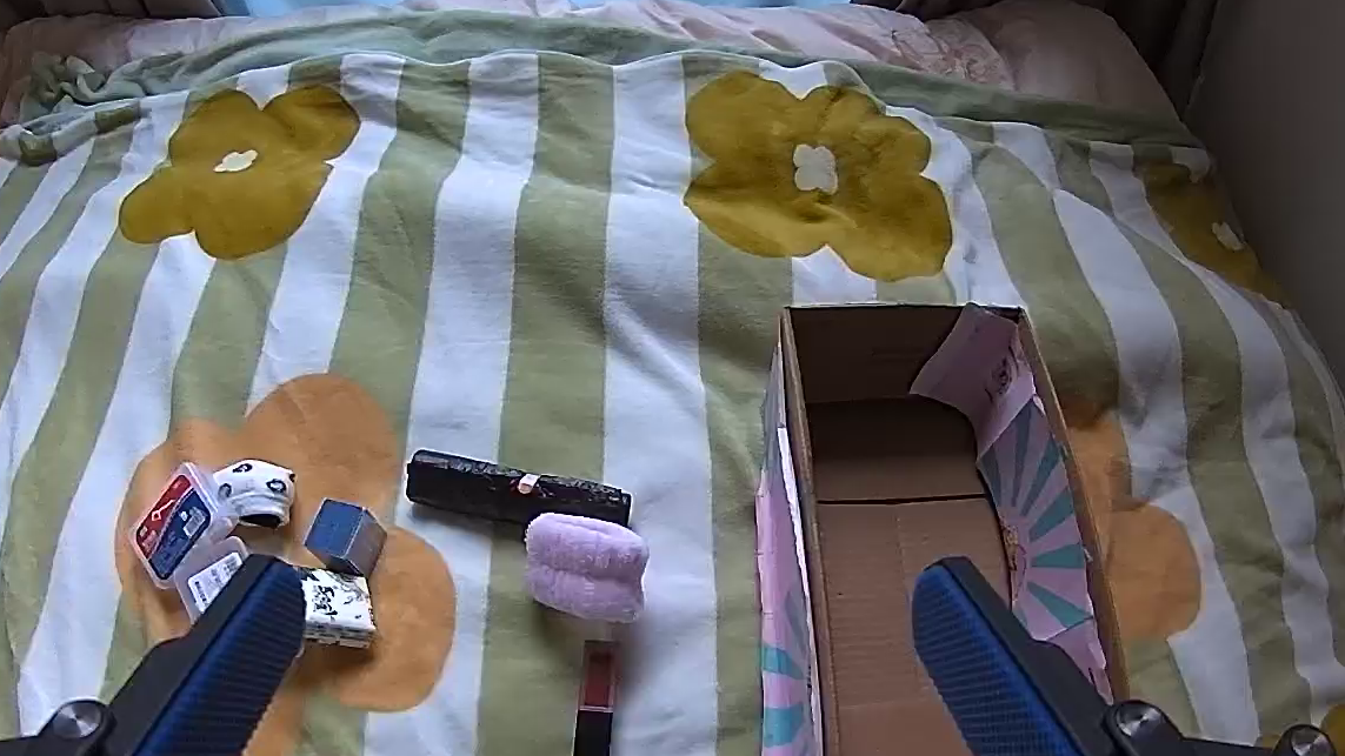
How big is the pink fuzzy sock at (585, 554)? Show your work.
Actual size ≈ 5.5 cm
Opposite edges: (579, 618), (590, 518)
Size in pixels = sqrt((590 - 579)^2 + (618 - 518)^2) = 101 px
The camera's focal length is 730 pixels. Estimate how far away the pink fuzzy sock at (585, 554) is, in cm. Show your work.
Depth = focal length * actual size / size in pixels = 730 * 5.5 / 101 = 39.8 cm
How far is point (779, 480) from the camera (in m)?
0.402
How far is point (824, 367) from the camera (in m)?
0.465
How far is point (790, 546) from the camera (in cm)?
37.0
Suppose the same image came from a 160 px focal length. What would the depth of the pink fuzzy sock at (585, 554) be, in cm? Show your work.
Depth = focal length * actual size / size in pixels = 160 * 5.5 / 101 = 8.7 cm
